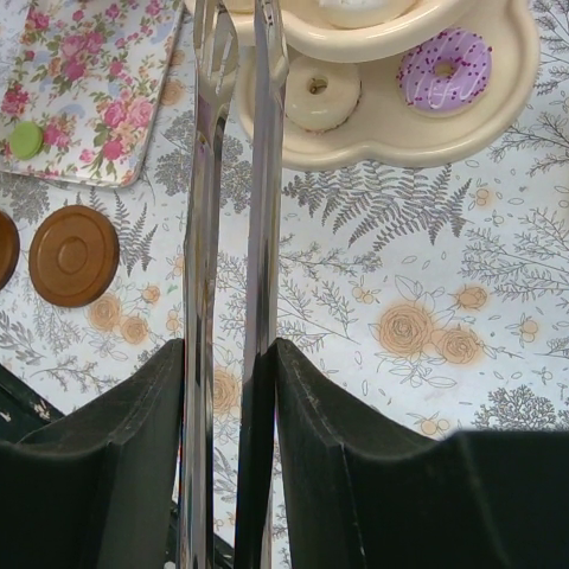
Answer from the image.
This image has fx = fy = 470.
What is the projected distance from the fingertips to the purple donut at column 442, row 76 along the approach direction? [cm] approx. 27.8 cm
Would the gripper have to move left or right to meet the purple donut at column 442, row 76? right
